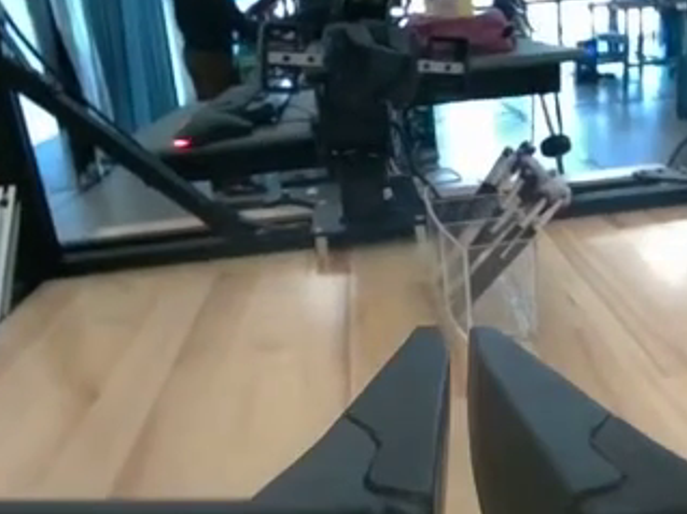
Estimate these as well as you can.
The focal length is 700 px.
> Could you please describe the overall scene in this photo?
A dark two-fingered gripper points out over a light wooden work surface, with black frame bars along its far edge. A clear container with long items leaning out of it stands on the surface. Behind it are cluttered dark tables, blue curtains and a shiny floor in a bright room.
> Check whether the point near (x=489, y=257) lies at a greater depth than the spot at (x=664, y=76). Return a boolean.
false
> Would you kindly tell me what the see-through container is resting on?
The wooden surface
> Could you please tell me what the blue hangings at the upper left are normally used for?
Curtains are normally used to cover windows and block light or give privacy.
